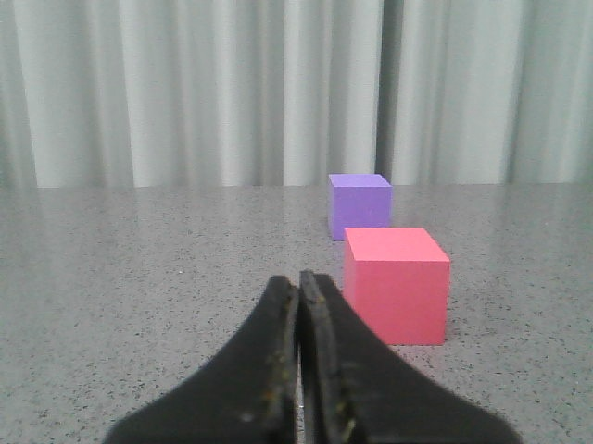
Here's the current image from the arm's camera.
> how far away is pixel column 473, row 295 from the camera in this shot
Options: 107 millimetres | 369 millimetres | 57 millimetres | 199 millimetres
369 millimetres
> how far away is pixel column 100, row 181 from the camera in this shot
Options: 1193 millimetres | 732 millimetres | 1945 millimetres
732 millimetres
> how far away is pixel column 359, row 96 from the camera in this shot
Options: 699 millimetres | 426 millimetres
699 millimetres
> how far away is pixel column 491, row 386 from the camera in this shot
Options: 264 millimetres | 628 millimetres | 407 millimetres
264 millimetres
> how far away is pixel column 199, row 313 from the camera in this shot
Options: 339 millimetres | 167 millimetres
339 millimetres
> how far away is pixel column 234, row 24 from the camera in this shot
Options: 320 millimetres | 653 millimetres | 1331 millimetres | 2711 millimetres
653 millimetres
